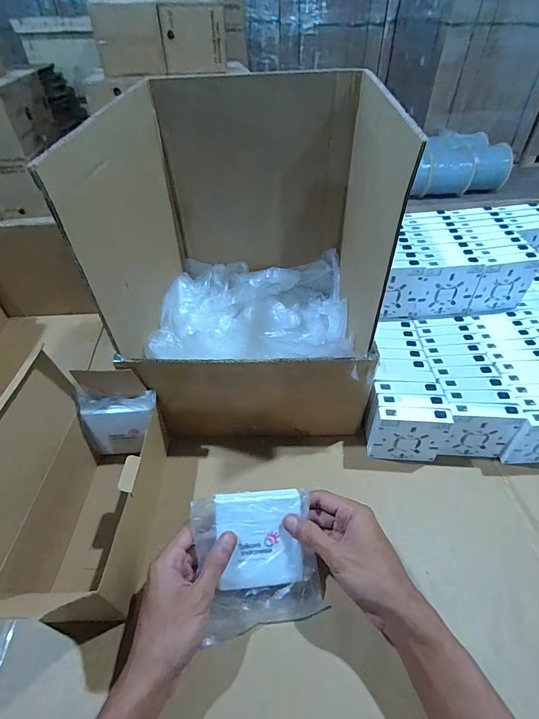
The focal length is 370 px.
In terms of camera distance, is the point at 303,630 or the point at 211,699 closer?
the point at 211,699

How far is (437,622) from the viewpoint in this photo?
294 millimetres

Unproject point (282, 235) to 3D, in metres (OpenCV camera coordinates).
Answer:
(0.021, -0.211, 0.628)

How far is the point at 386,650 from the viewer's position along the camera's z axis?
34.6 cm

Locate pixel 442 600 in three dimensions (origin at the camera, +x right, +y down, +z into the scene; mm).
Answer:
(178, 248, 380)

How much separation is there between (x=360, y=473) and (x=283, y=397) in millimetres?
142

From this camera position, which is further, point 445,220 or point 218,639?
point 445,220

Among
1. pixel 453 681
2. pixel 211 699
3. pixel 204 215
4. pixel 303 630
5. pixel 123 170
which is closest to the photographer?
pixel 453 681

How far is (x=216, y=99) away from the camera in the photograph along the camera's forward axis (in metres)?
0.50

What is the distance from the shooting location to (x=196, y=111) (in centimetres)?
50.3

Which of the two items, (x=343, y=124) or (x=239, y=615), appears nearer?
(x=239, y=615)

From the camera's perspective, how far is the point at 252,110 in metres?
0.51

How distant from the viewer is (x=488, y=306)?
575 millimetres

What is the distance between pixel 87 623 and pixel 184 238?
1.745 feet

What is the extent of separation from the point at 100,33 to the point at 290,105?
235.3cm

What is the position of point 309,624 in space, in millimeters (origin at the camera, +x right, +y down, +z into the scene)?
(40, 261, 364)

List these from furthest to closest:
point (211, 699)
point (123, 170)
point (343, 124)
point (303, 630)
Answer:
point (343, 124), point (123, 170), point (303, 630), point (211, 699)

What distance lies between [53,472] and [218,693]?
0.27m

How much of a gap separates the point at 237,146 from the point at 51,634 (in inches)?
24.67

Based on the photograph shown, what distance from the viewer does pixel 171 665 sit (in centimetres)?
29.4

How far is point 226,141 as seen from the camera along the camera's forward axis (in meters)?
0.54

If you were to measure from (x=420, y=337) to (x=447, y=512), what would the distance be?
9.38 inches

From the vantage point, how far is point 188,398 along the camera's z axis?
465mm
